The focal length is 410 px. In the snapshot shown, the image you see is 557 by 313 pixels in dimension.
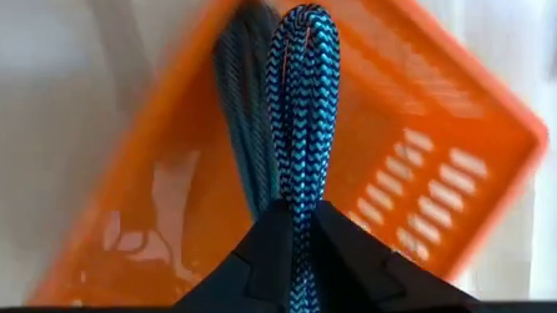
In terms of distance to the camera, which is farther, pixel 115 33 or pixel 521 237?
pixel 521 237

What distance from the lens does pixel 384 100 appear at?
0.556 ft

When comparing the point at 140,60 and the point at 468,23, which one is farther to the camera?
the point at 468,23

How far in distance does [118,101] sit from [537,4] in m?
0.184

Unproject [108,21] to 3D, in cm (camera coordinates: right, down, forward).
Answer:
(-5.5, -4.4, 13.0)

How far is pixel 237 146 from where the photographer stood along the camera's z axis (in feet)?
0.427

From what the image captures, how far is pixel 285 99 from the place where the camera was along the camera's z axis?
102 mm

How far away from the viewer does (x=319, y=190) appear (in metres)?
0.100

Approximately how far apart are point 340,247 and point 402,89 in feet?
0.357

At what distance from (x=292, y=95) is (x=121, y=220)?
0.089 m

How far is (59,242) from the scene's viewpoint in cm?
14.6

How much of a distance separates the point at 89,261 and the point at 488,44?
19.0cm

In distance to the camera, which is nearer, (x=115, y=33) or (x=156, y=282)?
(x=115, y=33)

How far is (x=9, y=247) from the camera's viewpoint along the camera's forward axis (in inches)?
5.56

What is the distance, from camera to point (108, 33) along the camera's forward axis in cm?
13.1

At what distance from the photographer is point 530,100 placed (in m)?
0.200

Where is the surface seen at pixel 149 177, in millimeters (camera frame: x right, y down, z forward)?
(-48, 8, 149)

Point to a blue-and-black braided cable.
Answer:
[301, 69]
